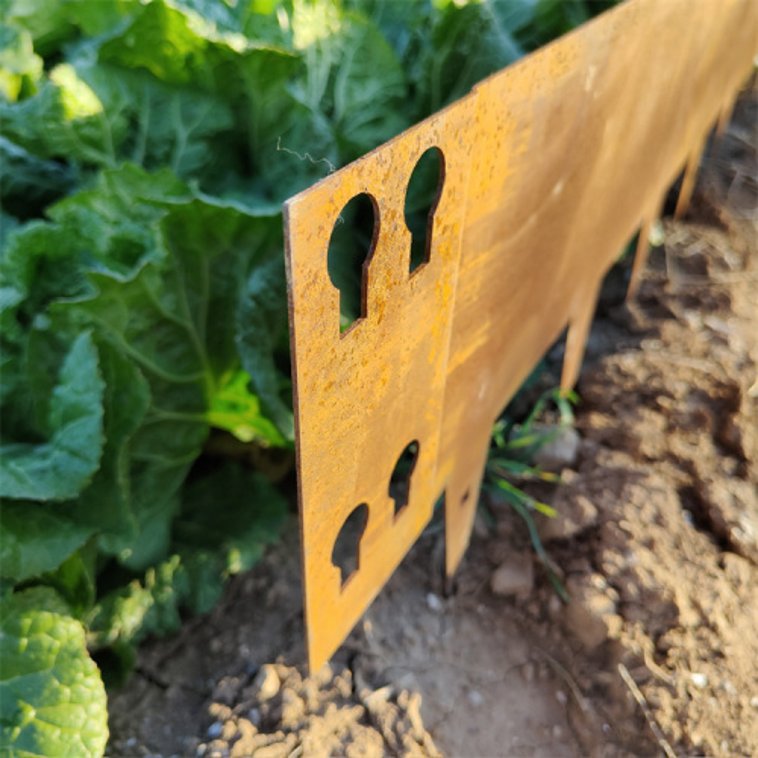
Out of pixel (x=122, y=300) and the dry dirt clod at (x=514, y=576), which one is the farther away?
the dry dirt clod at (x=514, y=576)
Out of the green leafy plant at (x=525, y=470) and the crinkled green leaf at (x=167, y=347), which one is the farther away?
the green leafy plant
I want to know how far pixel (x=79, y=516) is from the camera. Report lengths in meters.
approximately 0.423 m
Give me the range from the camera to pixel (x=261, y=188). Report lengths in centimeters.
approximately 46.5 cm
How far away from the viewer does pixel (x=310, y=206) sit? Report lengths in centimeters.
approximately 29.7 cm
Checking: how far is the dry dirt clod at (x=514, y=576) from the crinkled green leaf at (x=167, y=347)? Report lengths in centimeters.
approximately 17.3 cm
